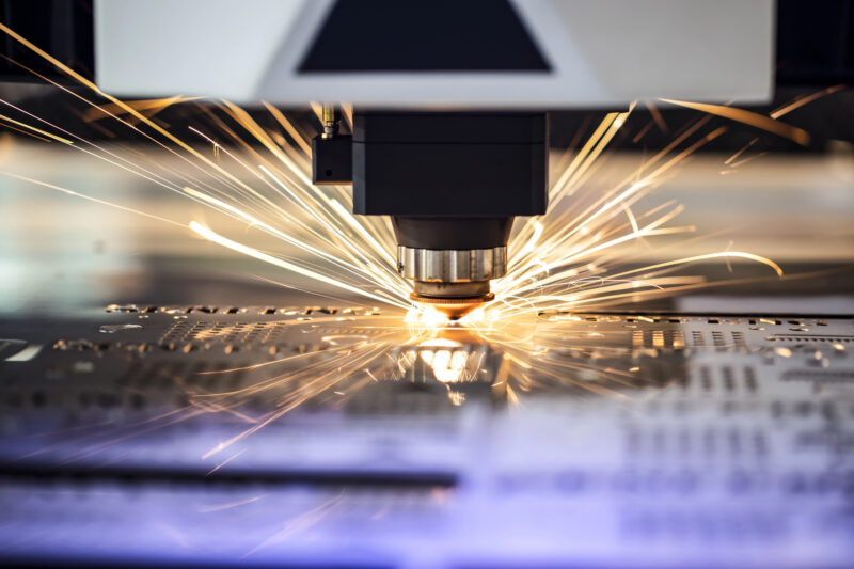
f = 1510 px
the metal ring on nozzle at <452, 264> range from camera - 63cm
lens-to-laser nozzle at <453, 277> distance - 63cm
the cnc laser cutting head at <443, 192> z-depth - 60cm
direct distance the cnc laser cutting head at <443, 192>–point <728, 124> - 29cm
